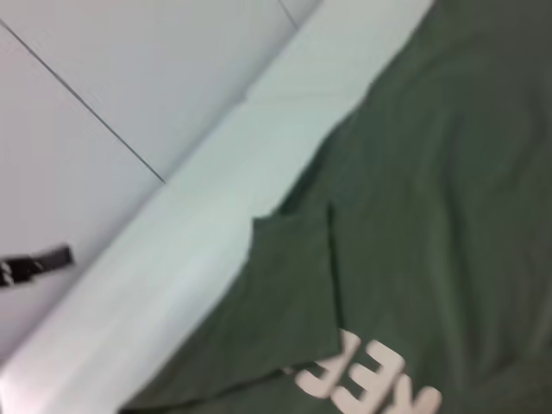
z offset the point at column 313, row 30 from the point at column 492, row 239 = 574mm
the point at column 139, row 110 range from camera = 889mm
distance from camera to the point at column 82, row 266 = 875mm
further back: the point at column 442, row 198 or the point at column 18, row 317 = the point at column 18, row 317
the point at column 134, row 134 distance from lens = 890mm
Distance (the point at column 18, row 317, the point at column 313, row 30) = 695mm
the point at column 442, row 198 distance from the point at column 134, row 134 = 611mm
